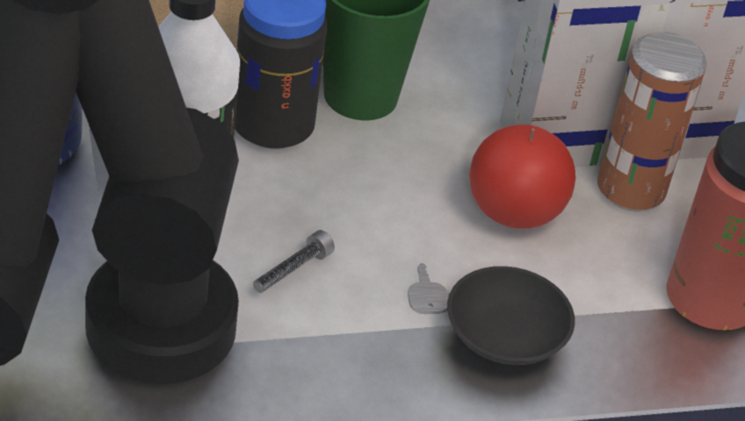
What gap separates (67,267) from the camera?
1.238 metres

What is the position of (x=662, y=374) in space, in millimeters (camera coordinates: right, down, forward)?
(198, 112, 1228)

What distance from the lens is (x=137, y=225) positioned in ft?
3.550

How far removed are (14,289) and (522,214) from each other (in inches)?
15.18

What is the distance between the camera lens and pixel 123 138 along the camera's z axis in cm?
105.1

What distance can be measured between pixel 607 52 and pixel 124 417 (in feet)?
1.425

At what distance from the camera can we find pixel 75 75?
1.023 m

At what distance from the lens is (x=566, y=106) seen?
132.3 centimetres

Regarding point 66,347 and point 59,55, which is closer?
point 59,55

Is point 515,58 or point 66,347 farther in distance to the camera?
point 515,58

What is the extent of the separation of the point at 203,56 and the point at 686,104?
1.138ft

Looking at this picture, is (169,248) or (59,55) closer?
(59,55)

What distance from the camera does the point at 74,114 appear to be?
1.286 m

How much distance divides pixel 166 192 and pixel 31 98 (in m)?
0.104

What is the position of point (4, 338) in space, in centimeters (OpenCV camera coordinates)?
(-21.9, 7.6, 107.4)

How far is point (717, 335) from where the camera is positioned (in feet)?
4.137

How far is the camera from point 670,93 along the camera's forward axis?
125.9 centimetres

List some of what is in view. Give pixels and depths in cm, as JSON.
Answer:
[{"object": "bowl", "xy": [510, 315], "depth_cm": 124.6}, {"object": "bolt", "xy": [314, 248], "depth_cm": 125.8}]
